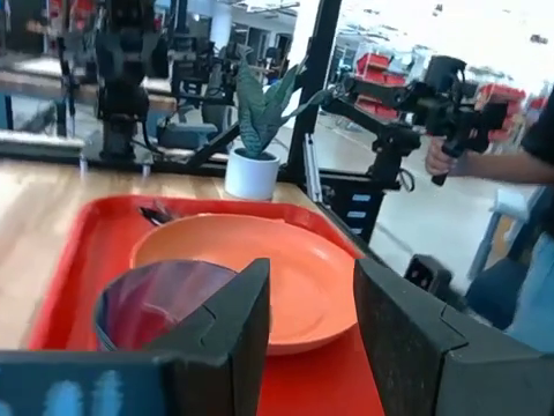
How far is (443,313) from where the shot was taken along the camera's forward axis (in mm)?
72

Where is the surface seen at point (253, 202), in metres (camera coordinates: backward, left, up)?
(-0.615, 0.038, 0.008)

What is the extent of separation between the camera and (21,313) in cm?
32.9

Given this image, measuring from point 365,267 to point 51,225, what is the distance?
489mm

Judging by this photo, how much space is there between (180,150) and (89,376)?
827 mm

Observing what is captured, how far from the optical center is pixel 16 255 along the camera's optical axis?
0.406m

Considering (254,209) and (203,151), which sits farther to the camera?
(203,151)

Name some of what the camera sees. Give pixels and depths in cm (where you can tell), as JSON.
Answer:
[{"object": "plate", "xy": [281, 272], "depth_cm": 45.9}, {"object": "cup", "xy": [161, 303]}]

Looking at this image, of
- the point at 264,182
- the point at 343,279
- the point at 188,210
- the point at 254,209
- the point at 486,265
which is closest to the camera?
the point at 343,279

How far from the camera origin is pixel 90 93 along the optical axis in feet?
5.182

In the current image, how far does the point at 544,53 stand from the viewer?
3845 mm

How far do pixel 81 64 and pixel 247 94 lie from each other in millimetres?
247

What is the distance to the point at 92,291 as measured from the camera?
1.216 feet

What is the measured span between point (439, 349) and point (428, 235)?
3.018 meters

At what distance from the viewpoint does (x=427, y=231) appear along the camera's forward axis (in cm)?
289.3

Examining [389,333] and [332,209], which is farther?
[332,209]

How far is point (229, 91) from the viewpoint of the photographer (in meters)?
1.900

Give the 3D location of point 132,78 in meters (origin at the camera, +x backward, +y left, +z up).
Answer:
(-0.527, 0.203, 0.182)
